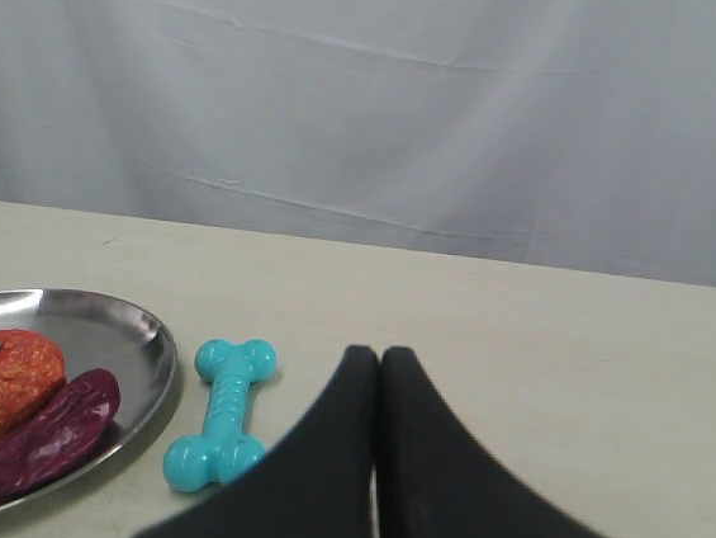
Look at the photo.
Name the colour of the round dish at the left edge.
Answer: Silver grey
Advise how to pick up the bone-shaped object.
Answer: Grip it across its narrow middle section, between the rounded ends.
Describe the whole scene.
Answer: A pale tabletop stands in front of a light grey sheet or wall. On the left is a round metal dish holding a reddish-orange item and a dark purple-red item, with a turquoise bone-shaped toy beside it. Dark gripper fingers reach in from the bottom edge.
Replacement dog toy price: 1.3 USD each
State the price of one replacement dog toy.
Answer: One replacement dog toy costs 1.3 USD.
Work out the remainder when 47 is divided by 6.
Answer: 5
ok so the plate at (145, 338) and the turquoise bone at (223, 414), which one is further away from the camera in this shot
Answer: The plate.
